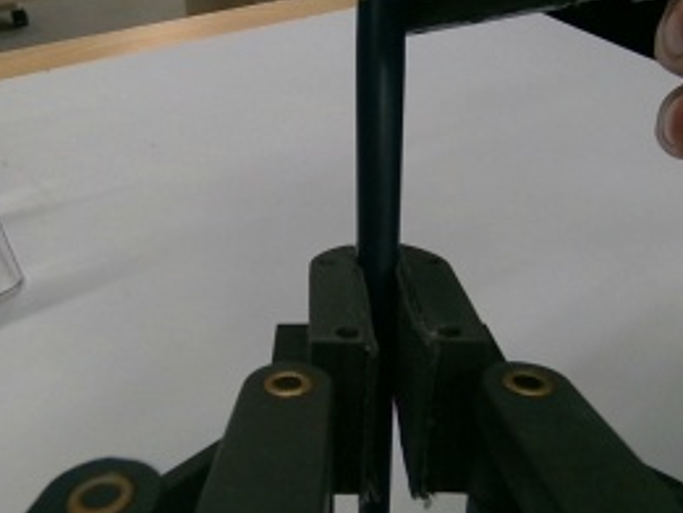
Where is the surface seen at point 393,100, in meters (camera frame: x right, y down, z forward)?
(0.007, -0.021, 0.078)

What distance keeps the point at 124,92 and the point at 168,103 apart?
0.032 m

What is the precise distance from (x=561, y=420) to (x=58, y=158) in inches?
11.58

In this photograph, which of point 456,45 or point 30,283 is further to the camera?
point 456,45

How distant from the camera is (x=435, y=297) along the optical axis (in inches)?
3.28

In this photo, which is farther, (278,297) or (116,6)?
(116,6)

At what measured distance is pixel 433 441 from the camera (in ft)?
0.260

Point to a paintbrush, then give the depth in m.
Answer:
(380, 155), 0.080 m

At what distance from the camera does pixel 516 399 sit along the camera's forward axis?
0.068m

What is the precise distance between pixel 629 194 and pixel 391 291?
26.0 cm

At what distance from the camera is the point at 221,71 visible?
0.377 m

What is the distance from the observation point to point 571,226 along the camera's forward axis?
279mm

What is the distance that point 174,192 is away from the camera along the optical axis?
10.89 inches

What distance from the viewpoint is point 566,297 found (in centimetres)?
24.3

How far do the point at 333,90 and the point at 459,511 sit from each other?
0.897 feet

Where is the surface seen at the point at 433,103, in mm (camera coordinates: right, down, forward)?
(58, -97, 364)

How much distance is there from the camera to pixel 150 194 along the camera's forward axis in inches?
10.79

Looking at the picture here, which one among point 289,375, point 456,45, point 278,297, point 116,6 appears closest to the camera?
point 289,375
